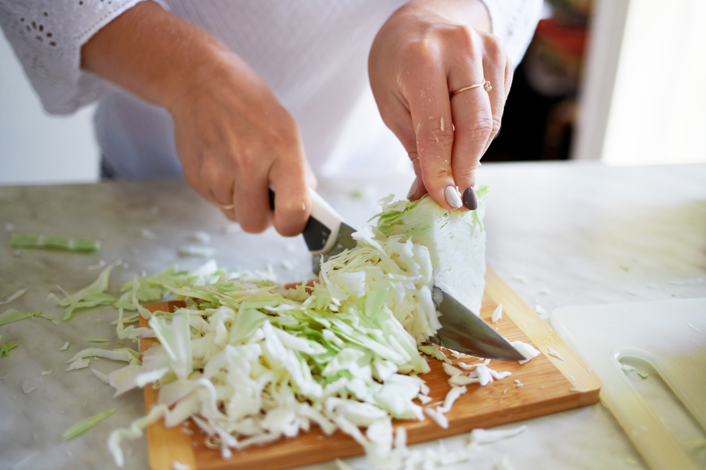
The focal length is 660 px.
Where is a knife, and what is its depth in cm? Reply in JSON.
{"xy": [450, 310], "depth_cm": 36.6}
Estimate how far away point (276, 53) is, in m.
0.523
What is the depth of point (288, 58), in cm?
52.8
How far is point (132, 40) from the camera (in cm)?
44.0
